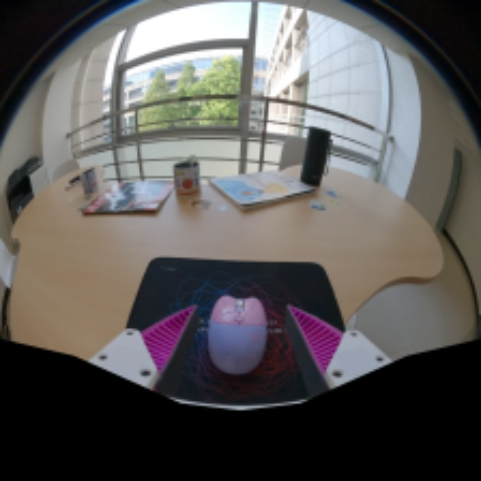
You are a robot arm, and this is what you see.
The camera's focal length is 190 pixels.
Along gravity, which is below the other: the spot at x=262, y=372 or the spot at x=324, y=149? spot at x=262, y=372
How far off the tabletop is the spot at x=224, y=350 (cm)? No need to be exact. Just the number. 4
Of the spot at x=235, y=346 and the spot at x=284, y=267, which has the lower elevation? spot at x=284, y=267
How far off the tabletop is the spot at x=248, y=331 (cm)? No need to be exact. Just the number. 4
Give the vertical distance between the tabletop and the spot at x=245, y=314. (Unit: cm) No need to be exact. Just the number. 4
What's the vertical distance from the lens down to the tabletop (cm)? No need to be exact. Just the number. 23
